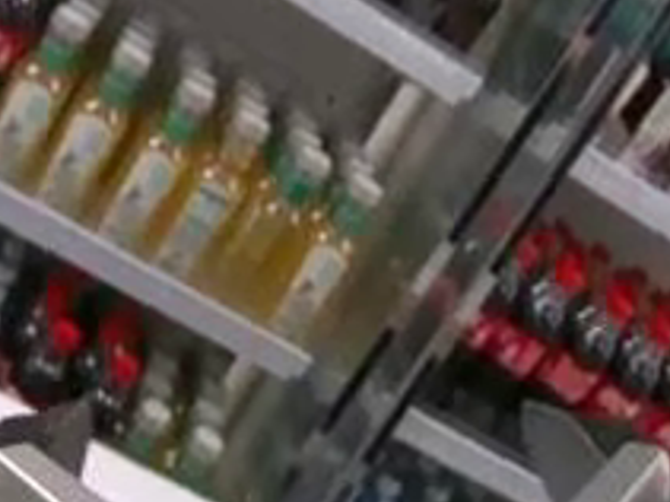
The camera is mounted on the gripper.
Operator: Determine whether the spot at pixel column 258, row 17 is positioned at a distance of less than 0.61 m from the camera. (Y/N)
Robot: N.
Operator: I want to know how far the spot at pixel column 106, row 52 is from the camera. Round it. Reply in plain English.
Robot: 1.10 m.
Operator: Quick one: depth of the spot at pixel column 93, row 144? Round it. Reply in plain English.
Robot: That's 1.07 m.
